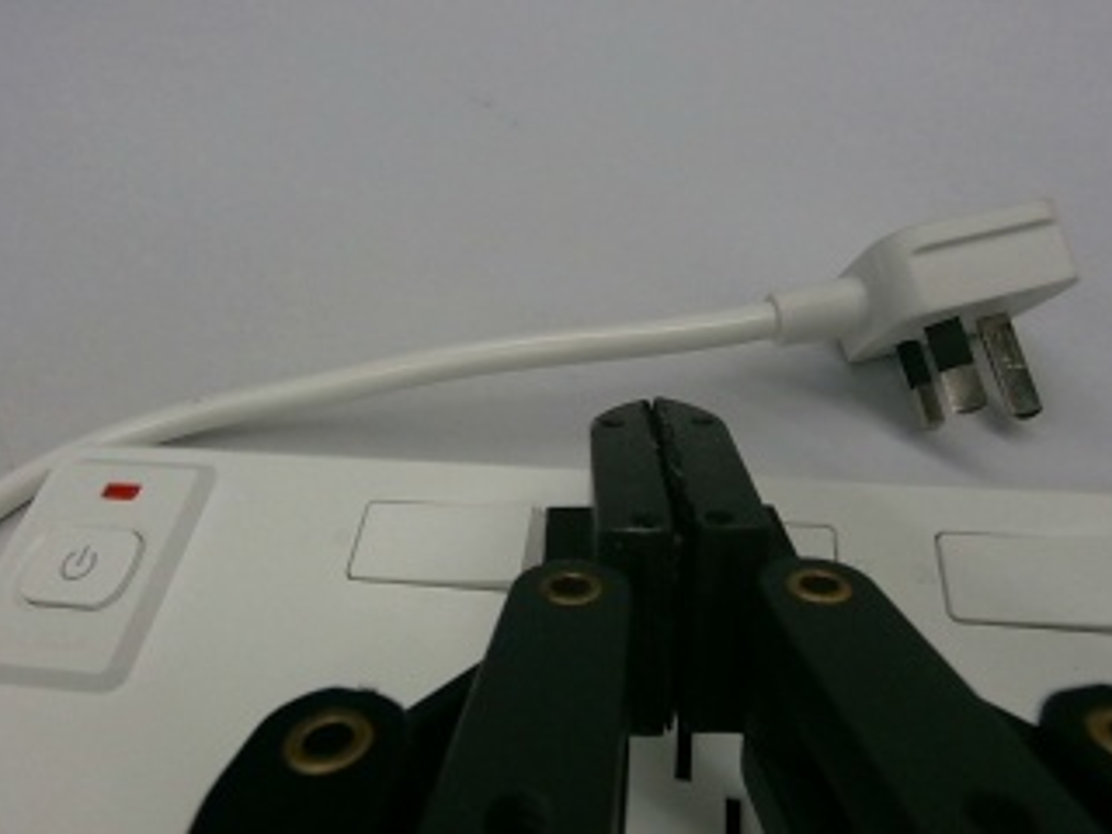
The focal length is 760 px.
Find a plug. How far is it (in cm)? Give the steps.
Location: (936, 286)
Opposite edges: (912, 227), (947, 397)
Apparent size = sqrt((947 - 912)^2 + (397 - 227)^2) = 174 px
Real size: about 3.2 cm
Depth = focal length * real size / apparent size = 760 * 3.2 / 174 = 14.0 cm
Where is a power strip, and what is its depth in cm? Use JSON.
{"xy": [217, 582], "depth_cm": 11.6}
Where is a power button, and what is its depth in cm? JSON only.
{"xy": [81, 557], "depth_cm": 11.8}
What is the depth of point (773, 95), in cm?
21.9
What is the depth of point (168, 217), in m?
0.212
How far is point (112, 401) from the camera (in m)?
0.173
